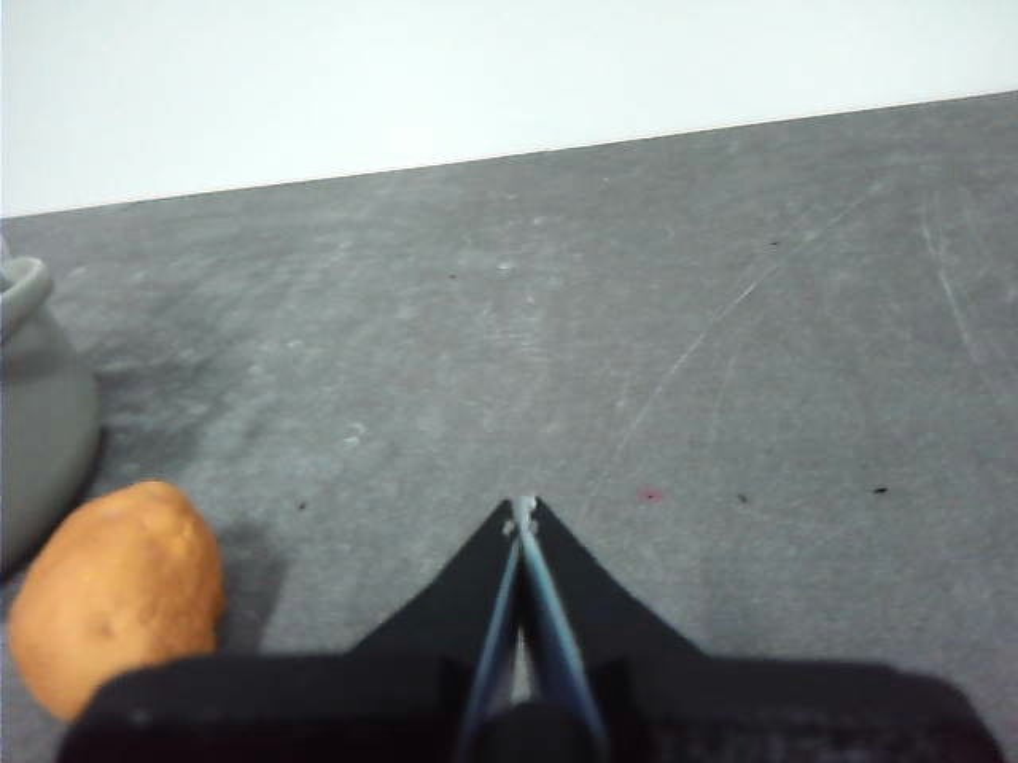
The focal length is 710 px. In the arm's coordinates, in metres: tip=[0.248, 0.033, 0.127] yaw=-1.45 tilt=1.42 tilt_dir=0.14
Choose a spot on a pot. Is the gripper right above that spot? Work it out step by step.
Pot: at (40, 423)
Going straight down, the gripper lands: below the picture
Offset right in the picture ≈ -0.219 m
Offset up in the picture ≈ 0.160 m
Picture right, in the arm's axes = (cos(yaw), sin(yaw)) = (cos(-1.45), sin(-1.45)) = (0.121, -0.993)
Picture up, in the arm's axes = (-sin(yaw), cos(yaw)) = (0.993, 0.121)
Move = offset right × picture right + offset up × picture up = -0.219 × (0.121, -0.993) + 0.160 × (0.993, 0.121) = (0.132, 0.237) m
Goal = tip + move = (0.248, 0.033) + (0.132, 0.237) = (0.380, 0.270) m
Length of the move = √(0.132² + 0.237²) = 0.271 m
Lined up (within 0.02 m)? 0.271 ≥ 0.02, so no
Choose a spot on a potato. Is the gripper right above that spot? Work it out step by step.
Potato: at (116, 592)
Going straight down, the gripper lands: below the picture
Offset right in the picture ≈ -0.140 m
Offset up in the picture ≈ 0.064 m
Picture right, in the arm's axes = (cos(yaw), sin(yaw)) = (cos(-1.45), sin(-1.45)) = (0.121, -0.993)
Picture up, in the arm's axes = (-sin(yaw), cos(yaw)) = (0.993, 0.121)
Move = offset right × picture right + offset up × picture up = -0.140 × (0.121, -0.993) + 0.064 × (0.993, 0.121) = (0.047, 0.147) m
Goal = tip + move = (0.248, 0.033) + (0.047, 0.147) = (0.295, 0.180) m
Length of the move = √(0.047² + 0.147²) = 0.154 m
Lined up (within 0.02 m)? 0.154 ≥ 0.02, so no
